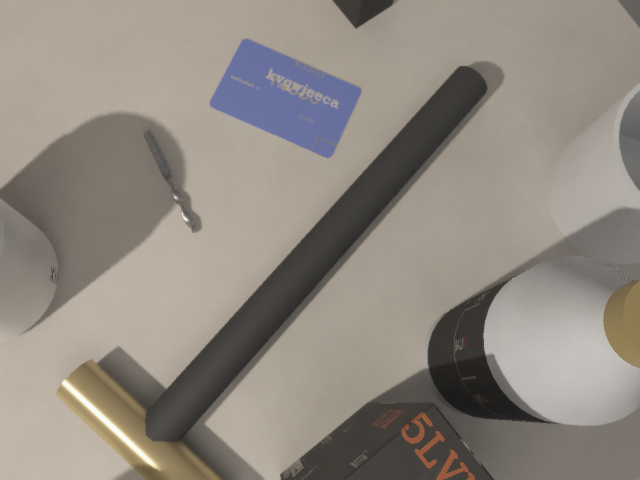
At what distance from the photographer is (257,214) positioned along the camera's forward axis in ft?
1.380

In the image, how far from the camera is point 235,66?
44.2 centimetres

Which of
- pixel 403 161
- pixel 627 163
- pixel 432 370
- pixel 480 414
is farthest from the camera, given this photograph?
pixel 627 163

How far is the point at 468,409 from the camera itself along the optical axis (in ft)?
1.194

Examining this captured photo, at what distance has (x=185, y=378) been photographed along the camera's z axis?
37.2 centimetres

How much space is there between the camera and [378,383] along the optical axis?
402 mm

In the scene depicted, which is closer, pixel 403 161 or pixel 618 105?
pixel 618 105

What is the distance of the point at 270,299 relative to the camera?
383 millimetres

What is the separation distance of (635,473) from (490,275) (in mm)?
143

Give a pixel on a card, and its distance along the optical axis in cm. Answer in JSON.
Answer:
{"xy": [285, 98], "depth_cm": 43.9}

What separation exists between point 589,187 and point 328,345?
17.6cm

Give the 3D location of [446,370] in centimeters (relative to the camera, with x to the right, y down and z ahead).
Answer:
(6.6, 6.8, 35.4)

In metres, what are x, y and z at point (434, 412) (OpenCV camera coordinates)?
(0.040, 0.060, 0.237)

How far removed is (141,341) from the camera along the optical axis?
397mm

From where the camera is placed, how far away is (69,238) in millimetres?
408

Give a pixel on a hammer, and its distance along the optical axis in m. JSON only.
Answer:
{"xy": [265, 309], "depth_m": 0.382}

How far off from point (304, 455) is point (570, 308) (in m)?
0.195

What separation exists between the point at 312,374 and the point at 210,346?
0.210 ft

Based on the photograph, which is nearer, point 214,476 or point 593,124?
point 214,476
